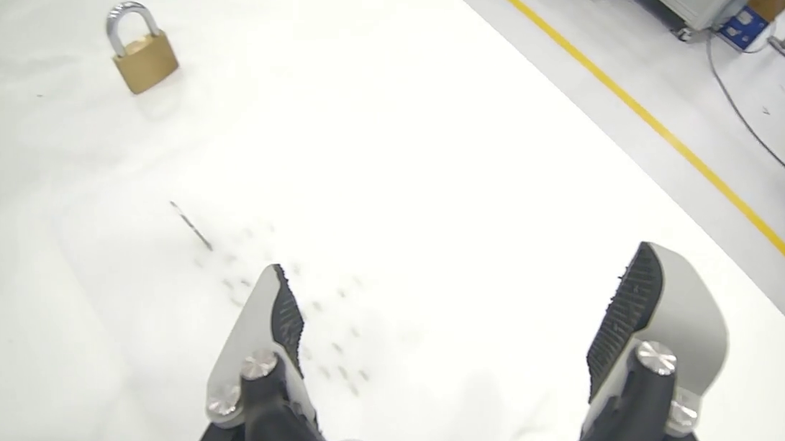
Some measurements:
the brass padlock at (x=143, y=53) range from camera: 24.5 cm.
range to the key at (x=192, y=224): 22.4 cm.
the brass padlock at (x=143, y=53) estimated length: 5.9 cm.
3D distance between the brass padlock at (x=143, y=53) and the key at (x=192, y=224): 14.9 cm.
